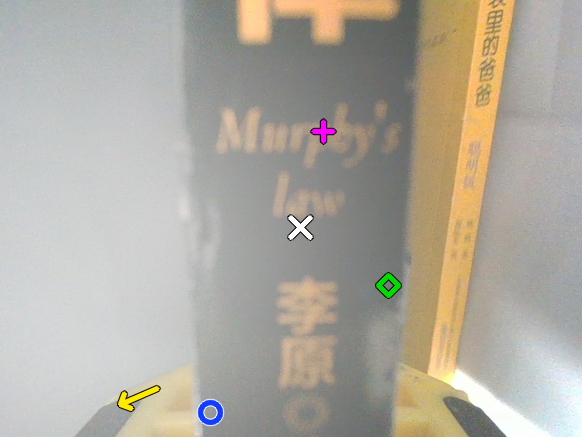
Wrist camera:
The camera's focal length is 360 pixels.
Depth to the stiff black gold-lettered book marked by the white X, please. 5cm
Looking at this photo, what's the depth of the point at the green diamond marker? 5cm
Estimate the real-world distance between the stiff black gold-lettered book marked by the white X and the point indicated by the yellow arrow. 4cm
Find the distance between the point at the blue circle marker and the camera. 5cm
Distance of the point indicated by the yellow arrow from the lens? 6cm
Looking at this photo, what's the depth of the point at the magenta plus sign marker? 5cm
